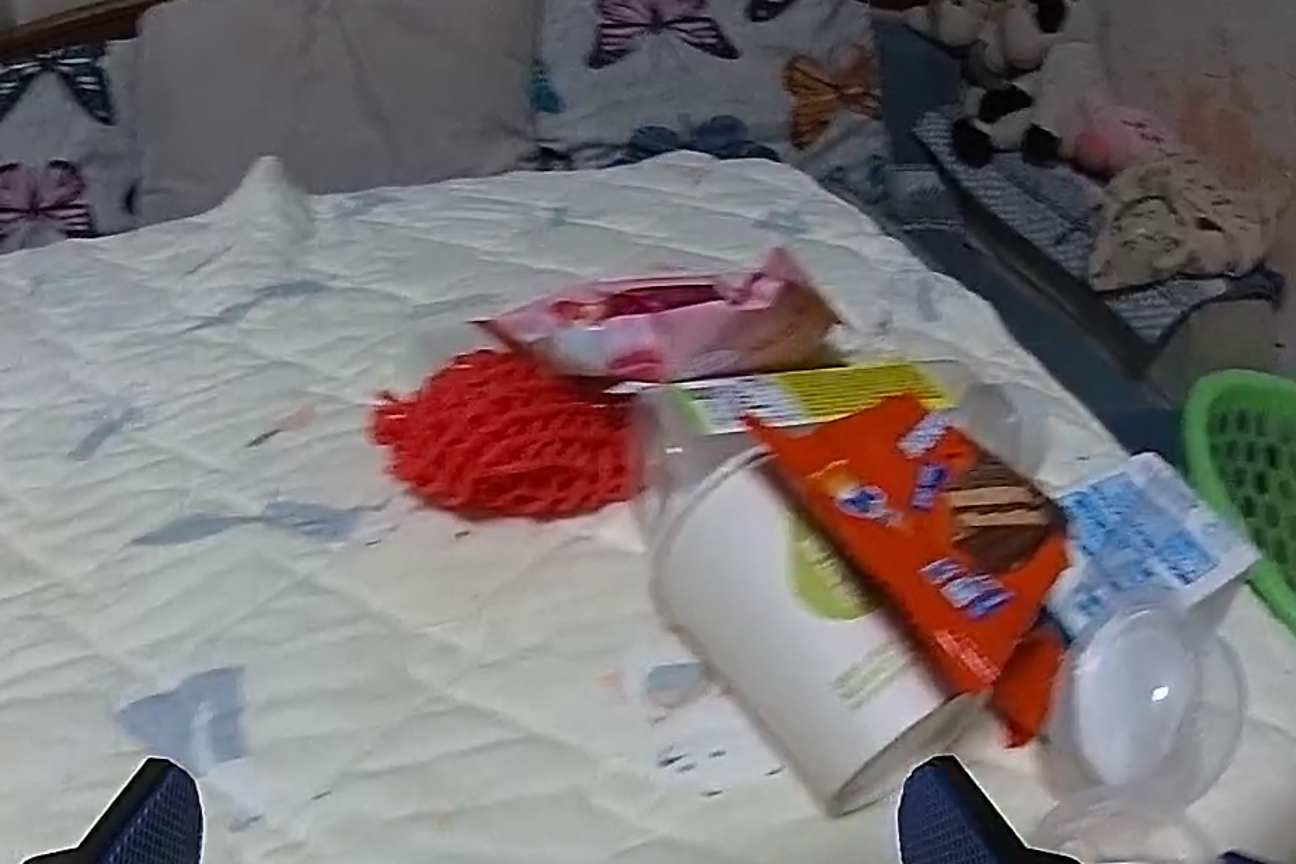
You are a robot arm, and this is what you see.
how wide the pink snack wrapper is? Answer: 36 millimetres.
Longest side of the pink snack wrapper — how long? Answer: 101 millimetres.
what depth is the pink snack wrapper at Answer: 277 millimetres.
